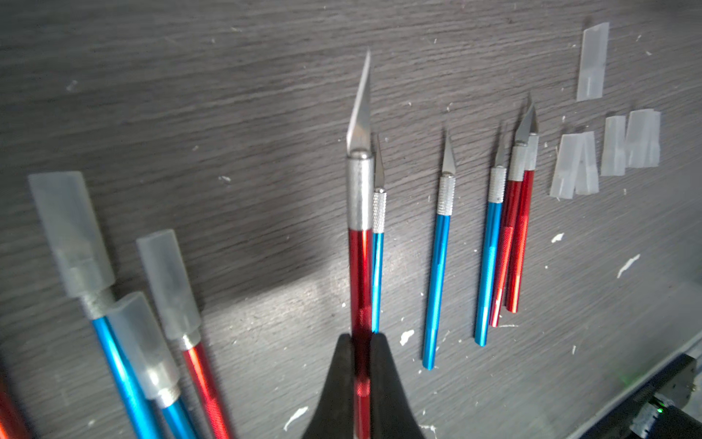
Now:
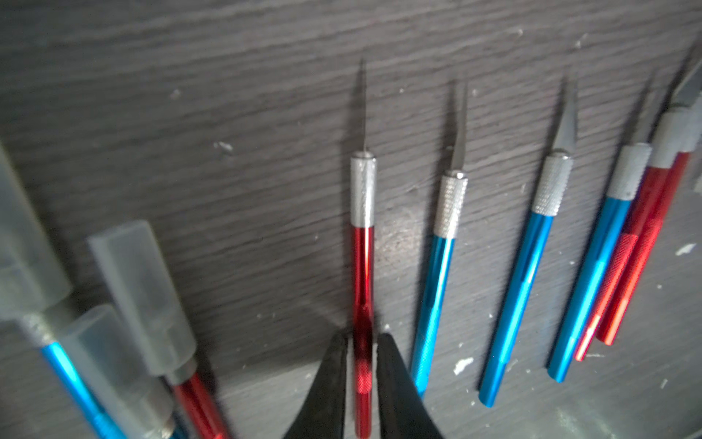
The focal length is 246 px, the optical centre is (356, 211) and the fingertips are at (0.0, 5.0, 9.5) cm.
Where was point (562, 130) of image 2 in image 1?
[446, 160]
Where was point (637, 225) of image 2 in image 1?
[511, 220]
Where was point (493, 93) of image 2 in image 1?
[398, 139]
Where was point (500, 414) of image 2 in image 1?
[444, 381]
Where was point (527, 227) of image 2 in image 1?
[436, 225]
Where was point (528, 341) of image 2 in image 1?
[454, 314]
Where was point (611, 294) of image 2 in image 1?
[505, 272]
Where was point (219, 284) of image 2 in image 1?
[218, 274]
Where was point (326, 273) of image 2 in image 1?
[296, 263]
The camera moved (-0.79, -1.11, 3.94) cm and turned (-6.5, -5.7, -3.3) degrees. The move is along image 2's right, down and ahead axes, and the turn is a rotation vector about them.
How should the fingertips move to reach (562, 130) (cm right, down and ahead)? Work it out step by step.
In image 1: (446, 160)
Lens distortion: small
Corrected for the turn = (446, 160) rotated by (6.5, 5.7, 3.3) degrees = (482, 134)
Shift in x = 482 - 562 = -80 px
Pixels from centre = 482 - 356 = 126 px
Depth = (focal length * move right - pixels from centre * move ahead) / shift = (246 * (-0.79) - 126 * 3.94) / (-80) = (-194.34 - 496.44) / (-80) = -690.78 / (-80) = 8.6 cm
Right of the camera ≈ 7.3 cm
Down from the camera ≈ -2.7 cm
Offset = (right, down, depth) - fingertips = (7.3, -2.7, 8.6) - (0.0, 5.0, 9.5) = (7.3, -7.7, -0.9) cm
Would the fingertips close on that exact spot? no
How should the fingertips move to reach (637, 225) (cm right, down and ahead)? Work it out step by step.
In image 1: (511, 220)
Lens distortion: small
Corrected for the turn = (511, 220) rotated by (6.5, 5.7, 3.3) degrees = (548, 202)
Shift in x = 548 - 637 = -89 px
Pixels from centre = 548 - 356 = 192 px
Depth = (focal length * move right - pixels from centre * move ahead) / shift = (246 * (-0.79) - 192 * 3.94) / (-89) = (-194.34 - 756.48) / (-89) = -950.82 / (-89) = 10.7 cm
Right of the camera = (x - centre x) * depth / focal length = (637 - 356) * 10.7 / 246 = 12.2 cm
Down from the camera = (y - centre y) * depth / focal length = (225 - 211) * 10.7 / 246 = 0.6 cm
Offset = (right, down, depth) - fingertips = (12.2, 0.6, 10.7) - (0.0, 5.0, 9.5) = (12.2, -4.4, 1.2) cm
Would the fingertips close on that exact spot? no
